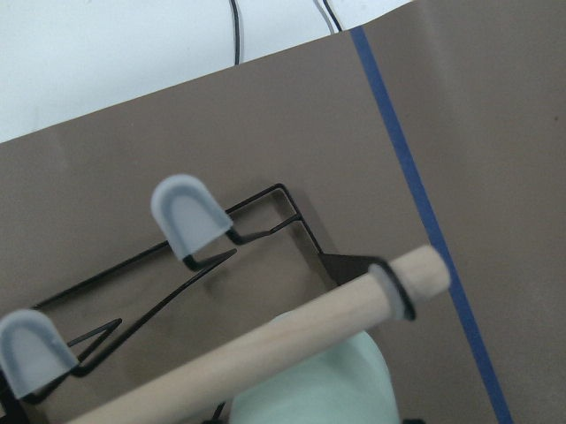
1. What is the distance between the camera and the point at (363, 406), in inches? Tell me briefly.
Along the camera's viewing axis, the point at (363, 406) is 5.5in out.
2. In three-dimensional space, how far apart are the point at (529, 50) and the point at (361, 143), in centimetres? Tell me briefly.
The point at (529, 50) and the point at (361, 143) are 15.0cm apart.
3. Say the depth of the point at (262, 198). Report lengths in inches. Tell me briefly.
The point at (262, 198) appears at a camera distance of 11.7in.
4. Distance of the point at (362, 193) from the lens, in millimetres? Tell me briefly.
In camera coordinates, the point at (362, 193) has a depth of 301mm.
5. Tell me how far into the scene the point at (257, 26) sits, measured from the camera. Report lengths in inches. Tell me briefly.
The estimated depth of the point at (257, 26) from the camera is 16.0in.
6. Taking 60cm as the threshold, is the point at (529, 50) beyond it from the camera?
No
